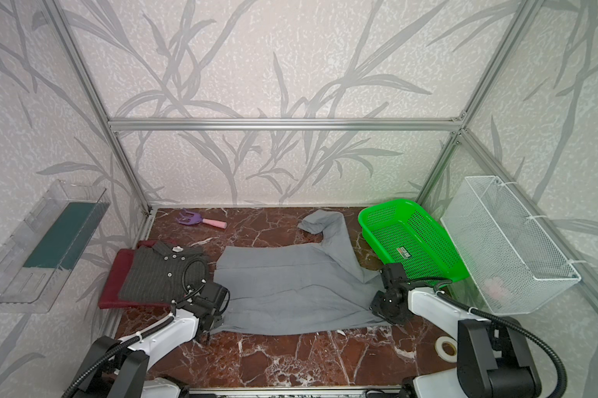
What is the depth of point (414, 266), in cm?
104.5
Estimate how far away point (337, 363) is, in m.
0.84
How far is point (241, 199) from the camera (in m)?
1.27
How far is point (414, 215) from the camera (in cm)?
113.5
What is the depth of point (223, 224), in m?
1.17
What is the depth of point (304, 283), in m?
1.01
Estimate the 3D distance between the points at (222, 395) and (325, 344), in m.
0.33
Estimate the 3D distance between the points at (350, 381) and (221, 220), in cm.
75.2
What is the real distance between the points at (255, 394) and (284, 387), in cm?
8.3
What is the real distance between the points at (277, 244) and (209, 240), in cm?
27.3
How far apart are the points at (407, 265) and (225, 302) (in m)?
0.69
